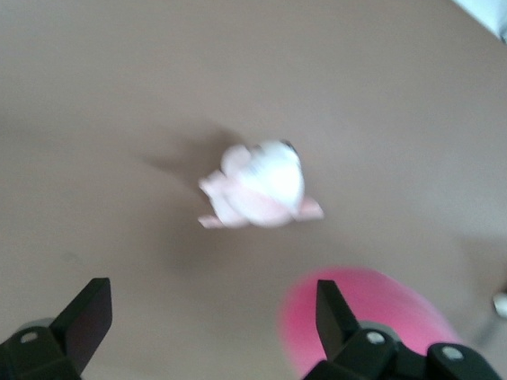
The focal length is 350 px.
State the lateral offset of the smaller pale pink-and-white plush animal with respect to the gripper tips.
Right by 0.036 m.
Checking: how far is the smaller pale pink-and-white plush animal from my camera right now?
About 0.422 m.
